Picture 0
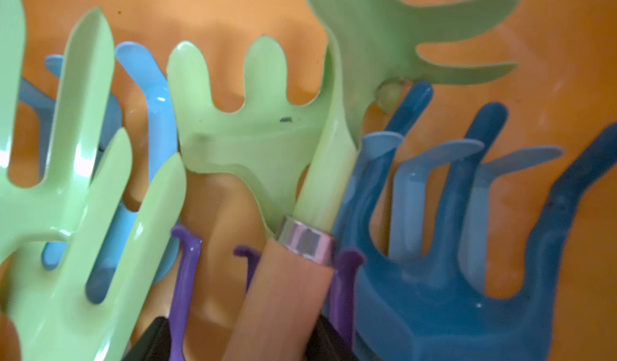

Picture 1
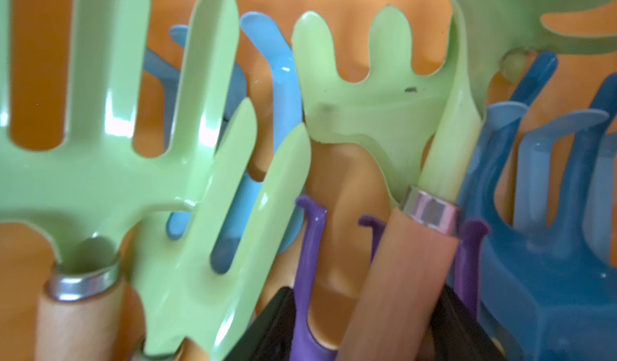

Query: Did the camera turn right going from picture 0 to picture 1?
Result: no
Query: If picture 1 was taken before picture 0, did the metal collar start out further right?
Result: yes
